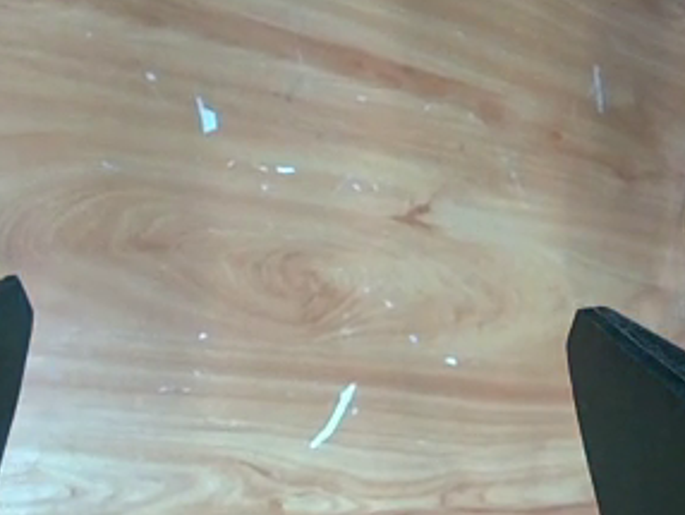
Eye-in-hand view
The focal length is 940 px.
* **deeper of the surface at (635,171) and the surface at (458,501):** the surface at (635,171)
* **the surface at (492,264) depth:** 46.8 centimetres
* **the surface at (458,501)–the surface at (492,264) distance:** 11.4 centimetres
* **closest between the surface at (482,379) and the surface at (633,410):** the surface at (633,410)
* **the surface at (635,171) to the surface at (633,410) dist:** 44.5 centimetres
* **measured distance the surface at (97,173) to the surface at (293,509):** 15.9 centimetres
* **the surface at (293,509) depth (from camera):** 39.0 centimetres
